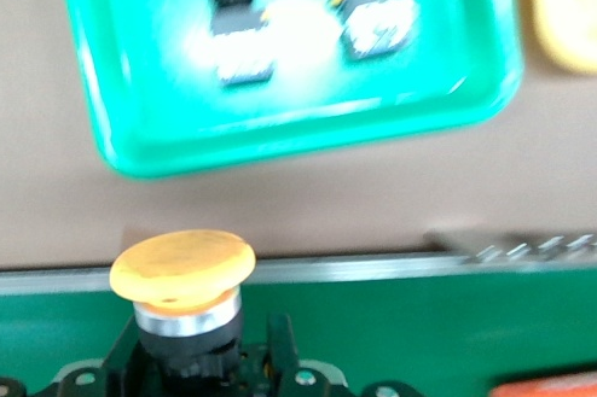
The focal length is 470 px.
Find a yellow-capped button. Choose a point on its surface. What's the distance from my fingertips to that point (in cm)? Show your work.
Where the fingertips would meet: pixel (211, 342), depth ~ 16.4 cm
Yellow-capped button: pixel (181, 272), depth ~ 12.4 cm
Ahead = object depth - fingertip depth = 12.4 - 16.4 = -4.0 cm
Right of the fingertips ~ -0.5 cm
Down from the fingertips ~ -3.3 cm
Distance = sqrt(ahead**2 + right**2 + down**2) = sqrt((-4.0)**2 + (-0.5)**2 + (-3.3)**2) = 5.2 cm
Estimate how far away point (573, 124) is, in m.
0.293
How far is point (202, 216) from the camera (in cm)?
31.2
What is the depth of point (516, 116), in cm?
29.4
